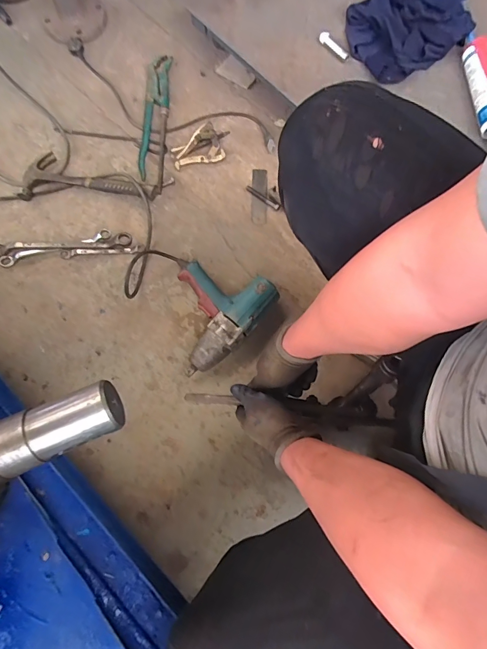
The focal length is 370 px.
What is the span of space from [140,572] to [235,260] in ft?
2.006

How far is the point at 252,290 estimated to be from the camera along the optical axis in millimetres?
761

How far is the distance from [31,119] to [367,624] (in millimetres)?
1199

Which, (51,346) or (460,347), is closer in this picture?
(460,347)

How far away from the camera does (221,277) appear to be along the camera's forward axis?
0.849 m

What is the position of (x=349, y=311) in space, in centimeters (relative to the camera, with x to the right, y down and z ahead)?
(10.4, -1.2, 36.3)

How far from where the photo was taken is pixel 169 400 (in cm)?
77.5

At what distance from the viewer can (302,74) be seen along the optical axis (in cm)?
87.5

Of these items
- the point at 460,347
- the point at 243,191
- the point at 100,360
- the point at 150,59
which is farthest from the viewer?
the point at 150,59

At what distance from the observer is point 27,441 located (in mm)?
292

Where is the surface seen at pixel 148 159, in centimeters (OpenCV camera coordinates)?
(-23.6, -41.0, 92.3)

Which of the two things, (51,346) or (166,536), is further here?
(51,346)

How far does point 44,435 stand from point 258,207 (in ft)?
2.365

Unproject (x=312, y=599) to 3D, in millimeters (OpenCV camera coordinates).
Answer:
(68, 270, 364)

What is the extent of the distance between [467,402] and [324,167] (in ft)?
0.867

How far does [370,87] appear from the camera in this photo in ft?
1.225

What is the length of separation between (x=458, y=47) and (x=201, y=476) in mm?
1103

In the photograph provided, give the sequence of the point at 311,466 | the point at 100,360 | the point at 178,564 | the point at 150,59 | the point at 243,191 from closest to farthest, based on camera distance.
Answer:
1. the point at 311,466
2. the point at 178,564
3. the point at 100,360
4. the point at 243,191
5. the point at 150,59

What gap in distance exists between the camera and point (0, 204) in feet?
2.909

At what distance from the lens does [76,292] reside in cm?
83.2

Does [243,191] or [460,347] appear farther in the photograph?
[243,191]

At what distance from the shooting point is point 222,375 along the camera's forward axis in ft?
2.581

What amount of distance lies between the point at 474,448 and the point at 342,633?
8.25 inches
